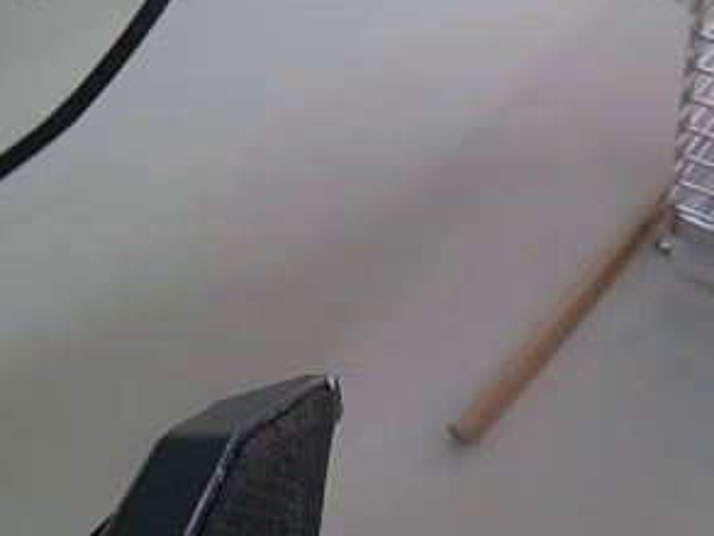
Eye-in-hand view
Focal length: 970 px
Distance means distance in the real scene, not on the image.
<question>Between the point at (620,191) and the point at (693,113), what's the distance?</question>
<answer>Around 4.9 centimeters.</answer>
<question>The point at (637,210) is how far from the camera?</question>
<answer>Around 32.4 centimeters.</answer>
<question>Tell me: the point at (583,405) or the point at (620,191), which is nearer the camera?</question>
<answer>The point at (583,405).</answer>
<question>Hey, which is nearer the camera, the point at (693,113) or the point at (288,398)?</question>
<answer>The point at (288,398).</answer>
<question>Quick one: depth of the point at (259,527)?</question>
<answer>Around 7.7 centimeters.</answer>
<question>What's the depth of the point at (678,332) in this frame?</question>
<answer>Around 28.5 centimeters.</answer>
